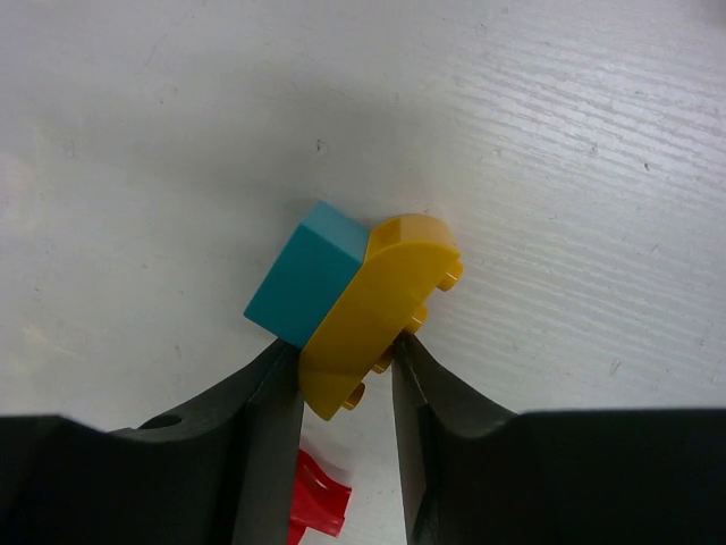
Guess how far point (334, 219) is from the lens.
(a) 12.8 cm
(b) 18.2 cm
a
Point (17, 195) or point (404, 253), which one's closer?
(a) point (404, 253)
(b) point (17, 195)
a
camera to point (640, 277) distance pls
(a) 13.7 cm
(b) 8.3 cm
a
Tell me how far it is between point (334, 219) and point (640, 277).
(a) 2.1 cm
(b) 9.5 cm
(c) 4.5 cm
b
